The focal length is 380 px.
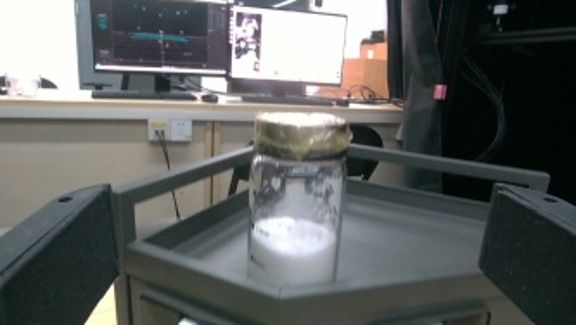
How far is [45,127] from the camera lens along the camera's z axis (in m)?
1.35

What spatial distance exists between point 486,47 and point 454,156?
1.403 feet

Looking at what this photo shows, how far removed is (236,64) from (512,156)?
124.7cm

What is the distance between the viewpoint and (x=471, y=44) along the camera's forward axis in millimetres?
1498

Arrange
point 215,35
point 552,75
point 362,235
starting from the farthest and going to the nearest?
point 215,35 → point 552,75 → point 362,235

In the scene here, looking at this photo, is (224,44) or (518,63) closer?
(518,63)

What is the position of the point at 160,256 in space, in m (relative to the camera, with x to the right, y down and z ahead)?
(-0.075, 0.055, 0.212)

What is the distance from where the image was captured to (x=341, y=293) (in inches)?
7.46

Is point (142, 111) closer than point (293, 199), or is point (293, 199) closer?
point (293, 199)

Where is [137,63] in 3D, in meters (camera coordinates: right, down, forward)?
(-0.700, -0.462, 1.705)

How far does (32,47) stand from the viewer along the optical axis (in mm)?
3340

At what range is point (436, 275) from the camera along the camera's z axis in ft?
0.69

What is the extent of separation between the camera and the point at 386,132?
185.8 cm

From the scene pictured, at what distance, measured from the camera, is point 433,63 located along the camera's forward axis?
1483mm

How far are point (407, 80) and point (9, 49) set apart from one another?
3570mm

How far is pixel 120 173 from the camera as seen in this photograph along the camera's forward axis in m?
1.50

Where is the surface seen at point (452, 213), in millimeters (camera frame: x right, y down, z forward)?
(164, 51, 387)

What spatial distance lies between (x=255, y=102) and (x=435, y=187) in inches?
33.52

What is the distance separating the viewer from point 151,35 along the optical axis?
169.9 centimetres

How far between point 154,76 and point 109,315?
1599 mm

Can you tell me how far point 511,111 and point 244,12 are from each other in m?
1.21

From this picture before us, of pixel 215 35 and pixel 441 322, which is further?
pixel 215 35

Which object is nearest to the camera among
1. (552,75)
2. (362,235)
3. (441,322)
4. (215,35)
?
(441,322)
